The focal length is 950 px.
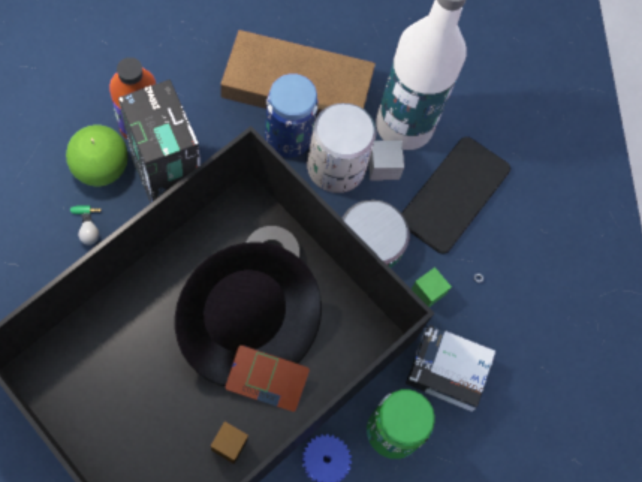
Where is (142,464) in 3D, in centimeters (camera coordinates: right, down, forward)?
(-20.2, 25.4, 108.2)

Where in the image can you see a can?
[340, 147]

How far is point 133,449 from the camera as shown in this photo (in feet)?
3.56

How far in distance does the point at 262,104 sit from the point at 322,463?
0.46m

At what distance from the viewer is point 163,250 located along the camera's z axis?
1172 millimetres

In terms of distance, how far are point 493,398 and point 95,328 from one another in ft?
1.56

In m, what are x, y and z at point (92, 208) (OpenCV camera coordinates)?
(-0.287, -0.040, 1.179)

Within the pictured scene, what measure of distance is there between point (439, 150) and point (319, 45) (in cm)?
21.7

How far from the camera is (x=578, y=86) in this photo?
1.30 meters

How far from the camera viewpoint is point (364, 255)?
1088mm

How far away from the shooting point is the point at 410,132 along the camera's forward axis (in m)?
1.20

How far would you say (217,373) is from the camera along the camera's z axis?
1.10 m

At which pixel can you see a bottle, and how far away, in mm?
(424, 71), 1072 mm

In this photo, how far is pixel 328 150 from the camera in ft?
3.68

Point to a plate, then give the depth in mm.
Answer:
(247, 309), 1113 mm

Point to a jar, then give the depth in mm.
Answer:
[291,116], 1123 mm

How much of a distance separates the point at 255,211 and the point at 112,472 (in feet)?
1.17

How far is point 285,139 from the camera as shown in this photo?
1179mm
